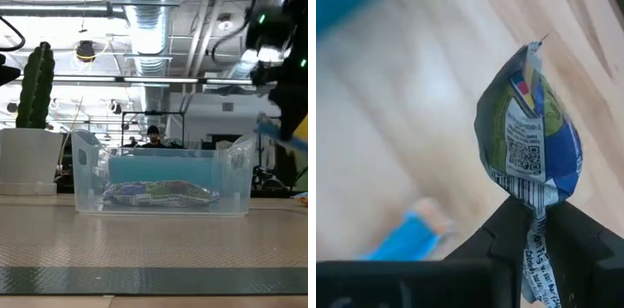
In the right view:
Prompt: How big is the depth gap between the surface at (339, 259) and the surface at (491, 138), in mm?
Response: 113

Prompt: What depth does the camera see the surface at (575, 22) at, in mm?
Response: 245

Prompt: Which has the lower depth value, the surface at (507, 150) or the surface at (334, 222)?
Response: surface at (507, 150)

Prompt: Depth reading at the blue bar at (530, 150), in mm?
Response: 86

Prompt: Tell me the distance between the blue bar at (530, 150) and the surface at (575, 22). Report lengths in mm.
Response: 213

